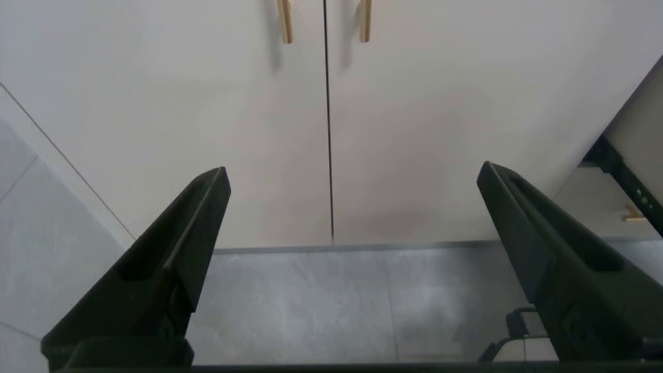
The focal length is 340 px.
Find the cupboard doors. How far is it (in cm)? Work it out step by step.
Pixel: (415, 123)
Edges: (330, 122), (607, 122)
Size in the image = 607 - 330 = 277 px
Real size ≈ 39.0 cm
Distance = focal length * real size / size in the image = 340 * 39.0 / 277 = 47.9 cm
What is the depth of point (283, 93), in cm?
41.0
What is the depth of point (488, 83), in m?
0.41
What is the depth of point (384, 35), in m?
0.36
